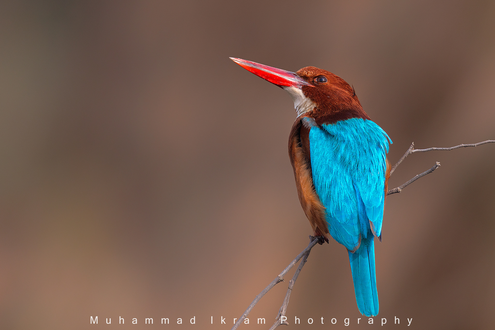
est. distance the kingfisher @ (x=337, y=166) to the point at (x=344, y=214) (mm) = 35
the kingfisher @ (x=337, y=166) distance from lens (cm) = 37
